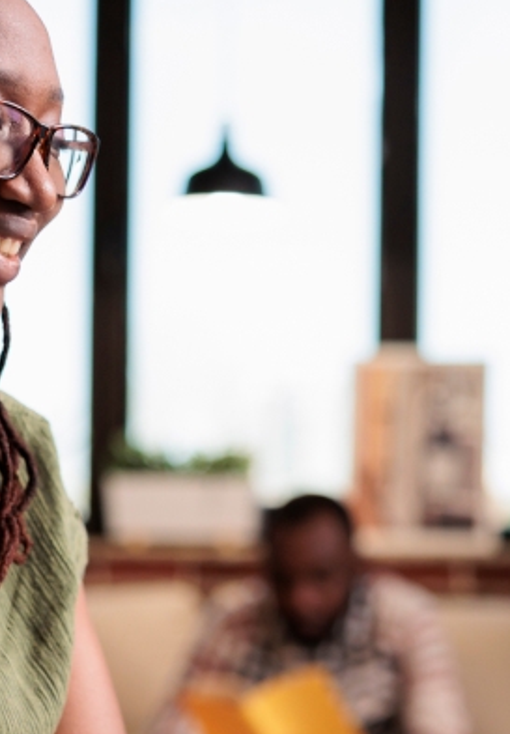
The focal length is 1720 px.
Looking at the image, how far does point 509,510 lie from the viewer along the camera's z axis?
461 cm

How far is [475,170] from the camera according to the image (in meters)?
4.67

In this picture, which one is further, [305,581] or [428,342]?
[428,342]

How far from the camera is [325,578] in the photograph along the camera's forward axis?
12.5ft

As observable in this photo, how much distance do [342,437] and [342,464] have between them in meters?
0.07

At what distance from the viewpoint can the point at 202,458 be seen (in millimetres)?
4547

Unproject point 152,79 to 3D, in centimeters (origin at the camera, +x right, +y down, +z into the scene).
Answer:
(-28, -79, 479)

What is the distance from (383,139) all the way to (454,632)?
1392mm

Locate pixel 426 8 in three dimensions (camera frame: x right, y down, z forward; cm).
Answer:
(47, -97, 476)

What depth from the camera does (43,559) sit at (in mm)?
1353

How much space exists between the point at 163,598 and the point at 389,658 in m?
0.68

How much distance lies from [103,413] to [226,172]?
3.16 feet

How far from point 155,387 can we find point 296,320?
0.43 meters

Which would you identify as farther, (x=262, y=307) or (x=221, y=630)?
(x=262, y=307)

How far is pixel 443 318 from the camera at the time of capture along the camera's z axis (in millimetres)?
4664

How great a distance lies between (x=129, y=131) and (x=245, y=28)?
0.42 metres

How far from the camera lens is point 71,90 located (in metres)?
4.74

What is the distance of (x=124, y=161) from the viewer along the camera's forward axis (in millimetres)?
4777

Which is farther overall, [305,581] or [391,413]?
[391,413]

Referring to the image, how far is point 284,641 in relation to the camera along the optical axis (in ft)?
12.6

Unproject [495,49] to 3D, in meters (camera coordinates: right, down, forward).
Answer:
(0.65, -0.86, 4.72)
